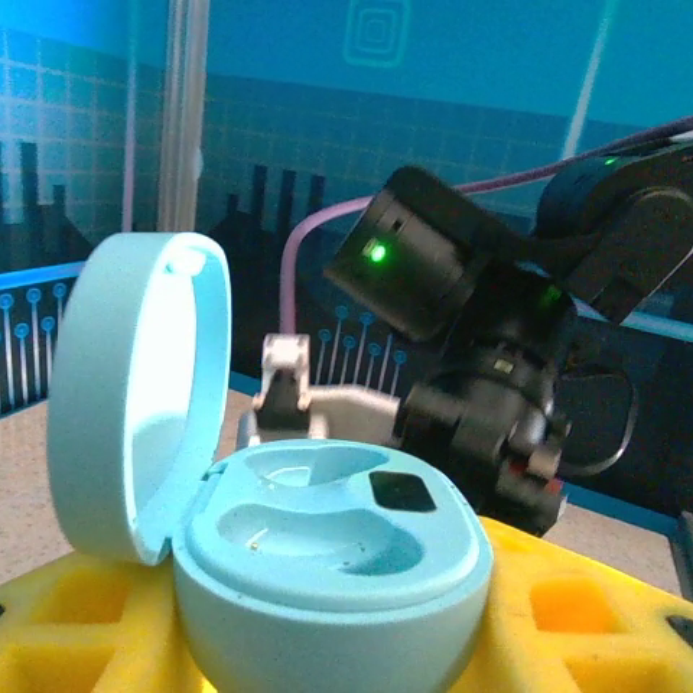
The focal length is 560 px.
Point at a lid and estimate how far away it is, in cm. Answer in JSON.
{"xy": [103, 400], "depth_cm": 5.4}
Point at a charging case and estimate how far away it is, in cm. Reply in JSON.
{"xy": [312, 609], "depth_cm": 5.3}
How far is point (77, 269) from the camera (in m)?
0.699
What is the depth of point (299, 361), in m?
0.244
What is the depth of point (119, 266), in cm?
5.9
